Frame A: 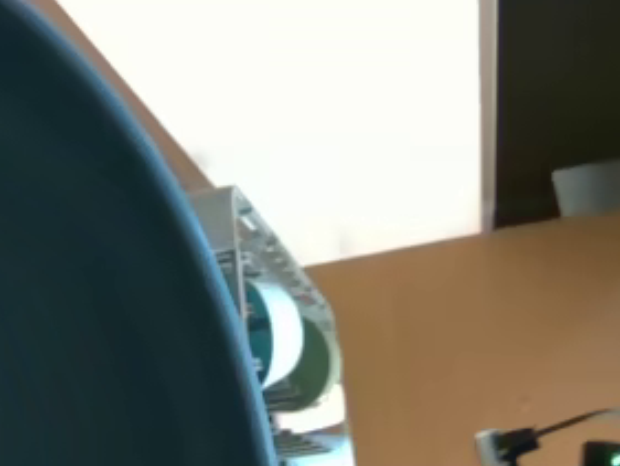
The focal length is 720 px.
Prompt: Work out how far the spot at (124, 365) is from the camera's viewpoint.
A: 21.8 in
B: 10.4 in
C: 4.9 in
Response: C: 4.9 in

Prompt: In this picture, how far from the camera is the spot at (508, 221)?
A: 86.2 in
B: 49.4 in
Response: B: 49.4 in

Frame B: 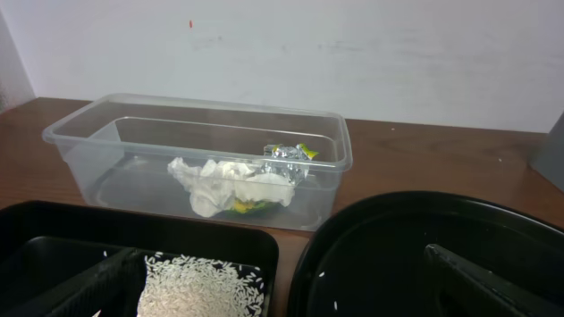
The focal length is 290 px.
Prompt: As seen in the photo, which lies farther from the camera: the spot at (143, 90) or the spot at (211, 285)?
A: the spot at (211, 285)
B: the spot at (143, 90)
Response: B: the spot at (143, 90)

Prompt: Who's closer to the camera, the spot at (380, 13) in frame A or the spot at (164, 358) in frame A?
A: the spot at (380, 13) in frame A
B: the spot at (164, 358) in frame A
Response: B: the spot at (164, 358) in frame A

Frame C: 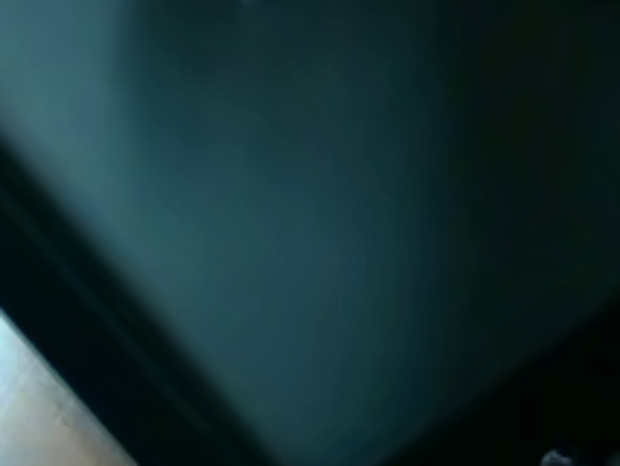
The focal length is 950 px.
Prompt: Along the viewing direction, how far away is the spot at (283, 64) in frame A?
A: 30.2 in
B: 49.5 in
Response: A: 30.2 in

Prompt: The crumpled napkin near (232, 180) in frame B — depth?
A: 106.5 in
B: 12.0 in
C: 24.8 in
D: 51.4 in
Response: B: 12.0 in

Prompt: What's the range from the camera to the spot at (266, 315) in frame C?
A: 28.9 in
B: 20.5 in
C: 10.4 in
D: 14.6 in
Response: C: 10.4 in

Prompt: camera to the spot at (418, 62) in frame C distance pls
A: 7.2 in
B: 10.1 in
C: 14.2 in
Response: B: 10.1 in

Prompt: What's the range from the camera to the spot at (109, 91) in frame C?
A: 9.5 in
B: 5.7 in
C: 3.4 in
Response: A: 9.5 in

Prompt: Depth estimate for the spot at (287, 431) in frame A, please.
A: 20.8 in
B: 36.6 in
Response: B: 36.6 in

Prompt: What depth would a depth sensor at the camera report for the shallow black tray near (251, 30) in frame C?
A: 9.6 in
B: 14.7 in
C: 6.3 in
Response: A: 9.6 in

